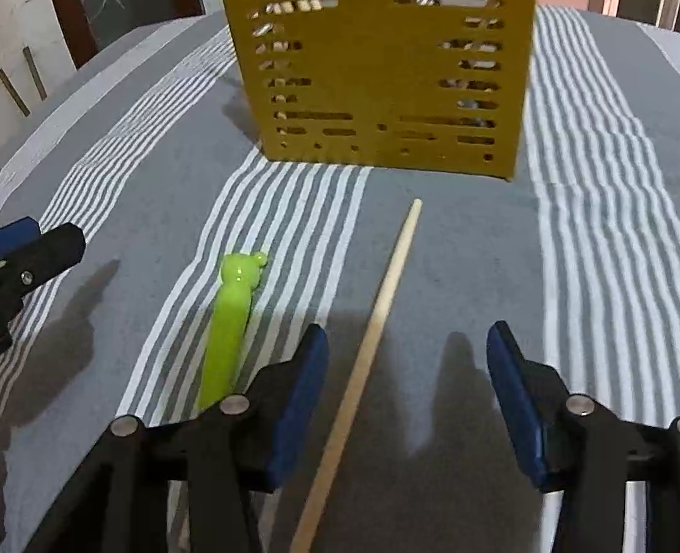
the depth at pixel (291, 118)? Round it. 8 inches
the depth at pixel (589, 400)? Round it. 3 inches
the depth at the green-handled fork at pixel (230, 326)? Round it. 6 inches
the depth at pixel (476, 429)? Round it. 5 inches
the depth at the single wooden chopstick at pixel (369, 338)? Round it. 6 inches
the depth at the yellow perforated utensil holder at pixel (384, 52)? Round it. 6 inches
